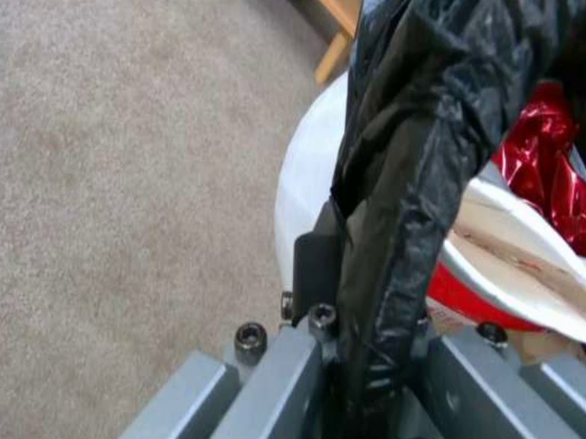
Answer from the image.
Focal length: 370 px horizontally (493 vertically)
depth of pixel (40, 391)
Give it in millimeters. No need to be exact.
414 millimeters
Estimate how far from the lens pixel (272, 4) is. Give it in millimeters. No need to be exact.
1022 millimeters
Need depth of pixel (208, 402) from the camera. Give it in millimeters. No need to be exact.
75 millimeters
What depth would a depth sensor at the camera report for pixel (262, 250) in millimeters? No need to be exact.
660 millimeters
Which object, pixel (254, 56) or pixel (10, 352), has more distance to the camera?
pixel (254, 56)
